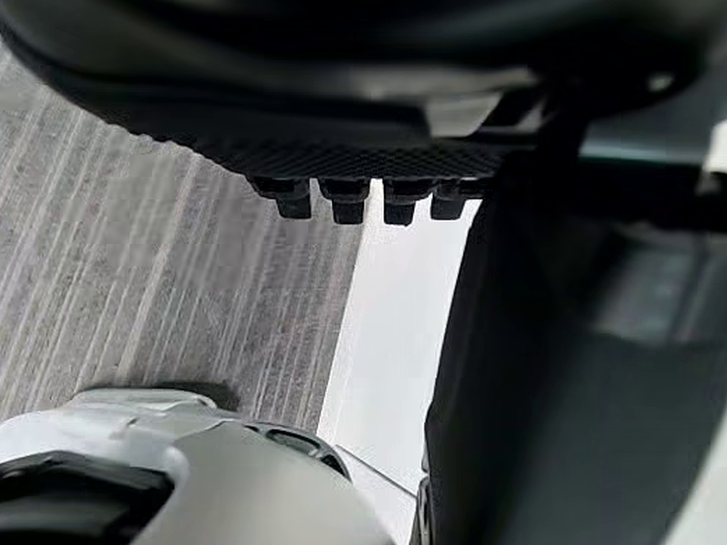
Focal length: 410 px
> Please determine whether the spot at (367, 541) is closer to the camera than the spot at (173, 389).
Yes.
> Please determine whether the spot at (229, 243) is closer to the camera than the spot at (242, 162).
No.
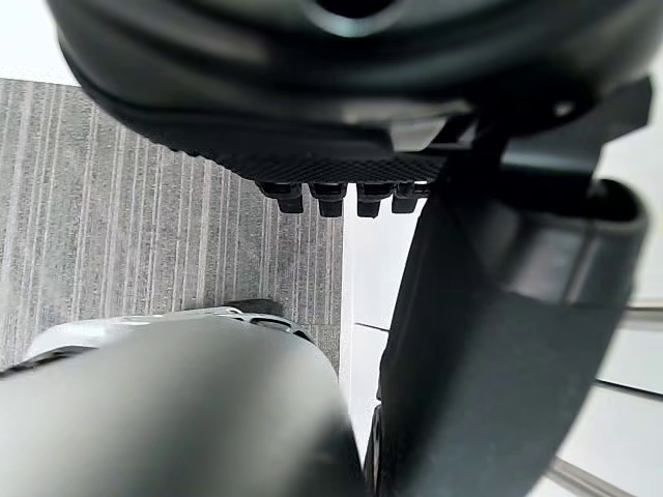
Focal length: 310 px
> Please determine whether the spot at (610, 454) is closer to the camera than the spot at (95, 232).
Yes.
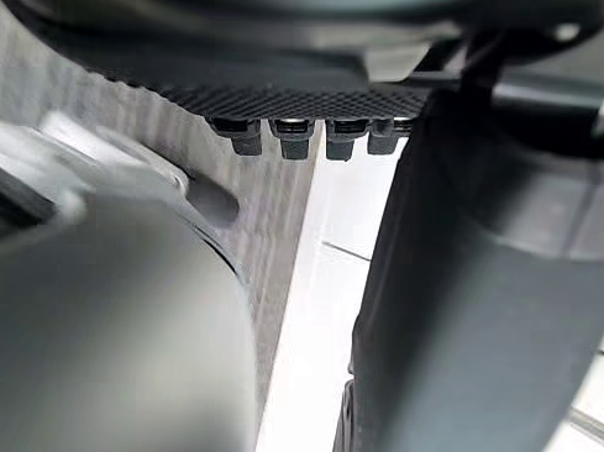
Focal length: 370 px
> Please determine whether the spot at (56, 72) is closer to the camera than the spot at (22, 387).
No.
